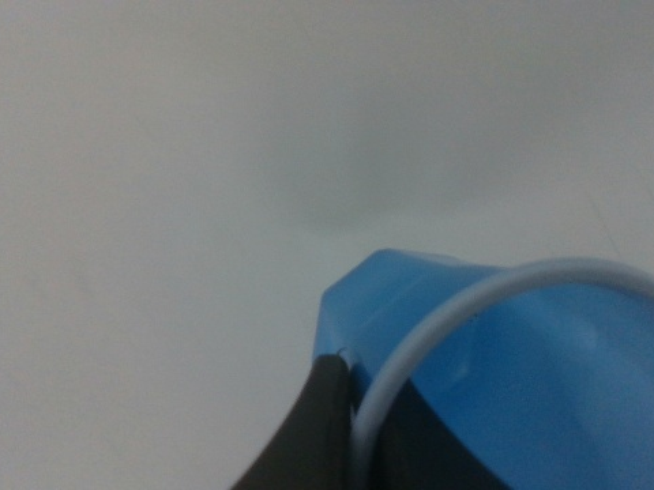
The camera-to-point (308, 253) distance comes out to 227 mm.
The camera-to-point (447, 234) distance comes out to 234 mm.
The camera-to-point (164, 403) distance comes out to 221 mm.
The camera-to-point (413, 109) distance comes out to 231 mm.
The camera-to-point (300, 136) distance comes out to 225 mm.
